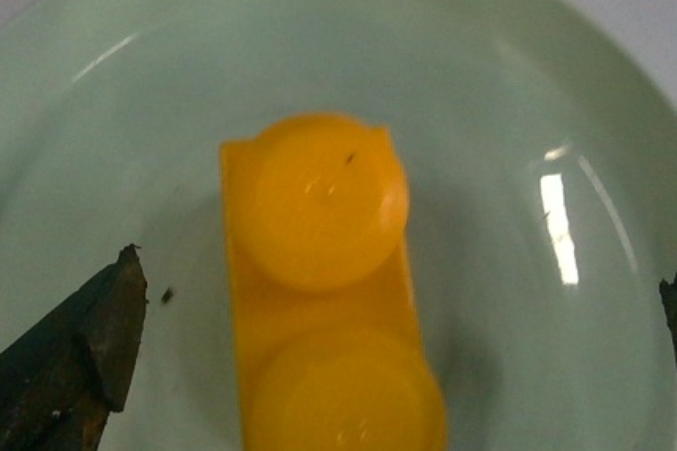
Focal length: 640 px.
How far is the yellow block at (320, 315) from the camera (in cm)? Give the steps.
True size: about 2.7 cm
Edges: (232, 324), (415, 306)
Apparent size = sqrt((415 - 232)^2 + (324 - 306)^2) = 184 px
Depth = focal length * true size / apparent size = 640 * 2.7 / 184 = 9.4 cm
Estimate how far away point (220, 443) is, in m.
0.13
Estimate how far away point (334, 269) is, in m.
0.09
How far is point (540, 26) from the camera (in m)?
0.16
